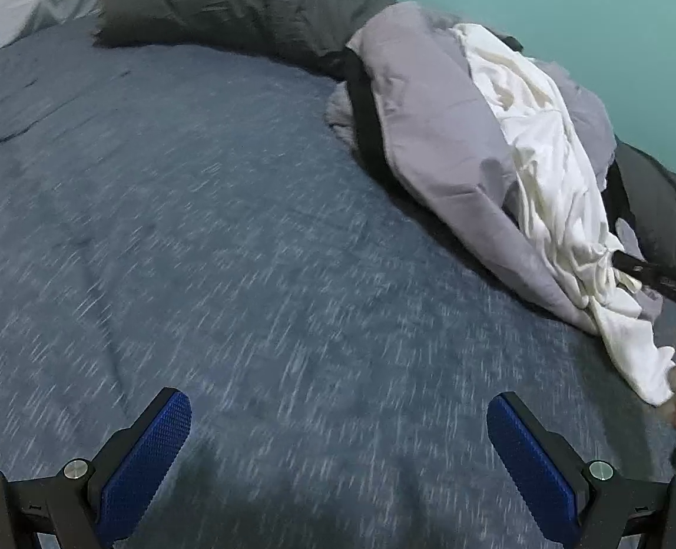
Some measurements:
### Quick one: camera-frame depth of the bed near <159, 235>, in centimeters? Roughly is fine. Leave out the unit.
22

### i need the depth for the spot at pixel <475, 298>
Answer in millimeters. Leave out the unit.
294

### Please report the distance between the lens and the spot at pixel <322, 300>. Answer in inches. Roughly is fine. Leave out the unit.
9

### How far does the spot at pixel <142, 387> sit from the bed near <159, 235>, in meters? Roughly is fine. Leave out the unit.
0.11

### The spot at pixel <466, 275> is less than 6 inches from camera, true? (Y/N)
N

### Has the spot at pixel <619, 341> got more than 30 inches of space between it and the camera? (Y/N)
N

